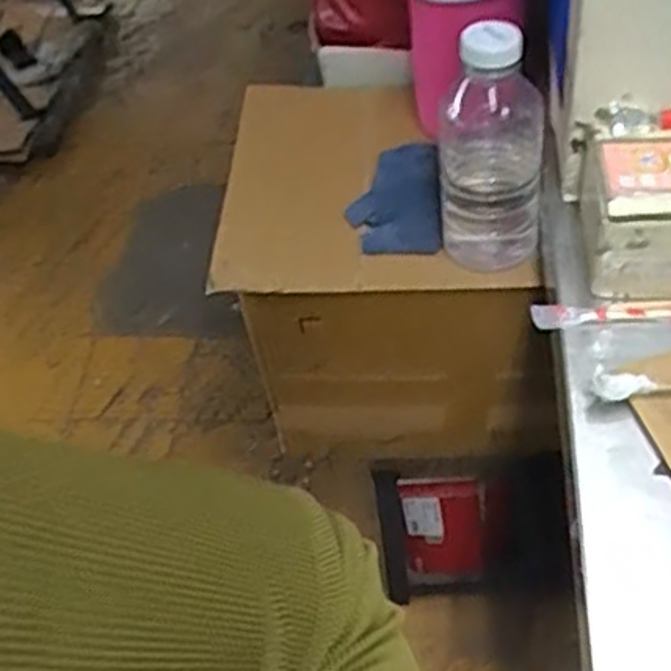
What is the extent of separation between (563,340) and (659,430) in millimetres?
124

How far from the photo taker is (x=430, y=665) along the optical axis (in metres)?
1.385

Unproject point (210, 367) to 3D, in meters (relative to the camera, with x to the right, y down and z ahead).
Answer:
(-0.252, 0.067, 1.901)

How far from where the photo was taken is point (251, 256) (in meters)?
0.950

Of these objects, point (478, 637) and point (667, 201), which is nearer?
point (667, 201)

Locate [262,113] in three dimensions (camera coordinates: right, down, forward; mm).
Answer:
(-86, -266, 1138)

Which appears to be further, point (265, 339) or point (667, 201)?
point (265, 339)

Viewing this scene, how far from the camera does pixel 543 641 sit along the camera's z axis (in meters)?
1.379

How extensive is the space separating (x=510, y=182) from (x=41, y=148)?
191.1 cm

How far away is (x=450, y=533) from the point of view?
1379 mm

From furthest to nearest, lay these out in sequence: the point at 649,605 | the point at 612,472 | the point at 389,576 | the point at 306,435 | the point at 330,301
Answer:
the point at 389,576
the point at 306,435
the point at 330,301
the point at 612,472
the point at 649,605

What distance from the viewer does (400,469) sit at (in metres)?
1.179

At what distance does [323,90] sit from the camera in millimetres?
1138

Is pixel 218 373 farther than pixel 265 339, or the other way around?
pixel 218 373

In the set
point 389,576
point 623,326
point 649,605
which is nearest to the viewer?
point 649,605

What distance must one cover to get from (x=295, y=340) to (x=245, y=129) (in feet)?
0.940

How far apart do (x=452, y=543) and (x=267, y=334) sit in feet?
1.887

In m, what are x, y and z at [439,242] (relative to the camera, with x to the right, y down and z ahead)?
(0.109, -0.096, 0.960)

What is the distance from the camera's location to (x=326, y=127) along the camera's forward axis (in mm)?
1119

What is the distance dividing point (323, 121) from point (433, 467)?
449 mm

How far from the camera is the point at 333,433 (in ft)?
3.636

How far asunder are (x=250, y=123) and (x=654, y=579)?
0.755 m

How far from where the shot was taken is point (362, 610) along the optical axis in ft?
0.994
